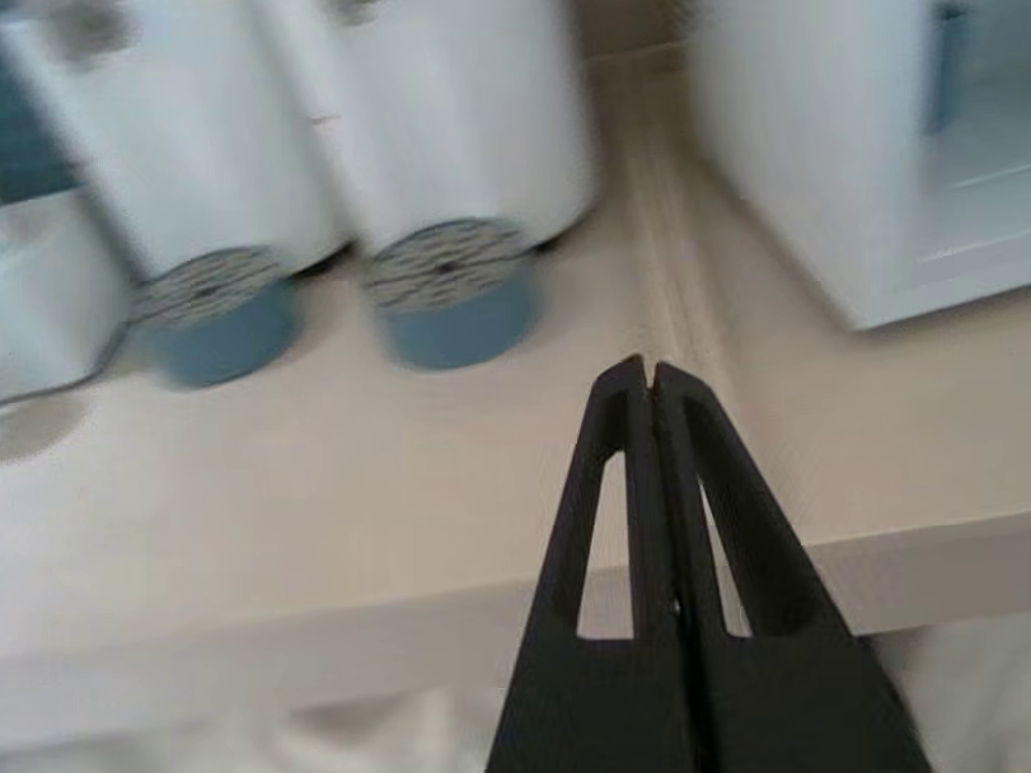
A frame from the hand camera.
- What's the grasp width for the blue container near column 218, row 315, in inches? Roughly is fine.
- 4 in
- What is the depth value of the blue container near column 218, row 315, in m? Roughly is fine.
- 0.59 m
